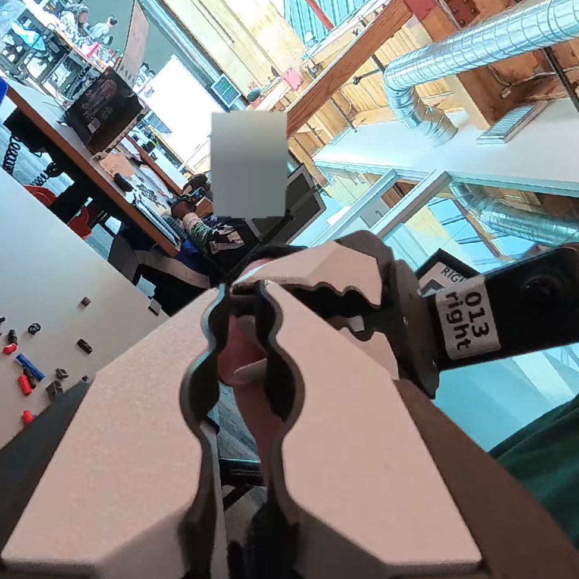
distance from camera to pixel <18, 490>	6.6 cm.
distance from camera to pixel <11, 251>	44.7 cm.
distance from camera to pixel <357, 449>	7.8 cm.
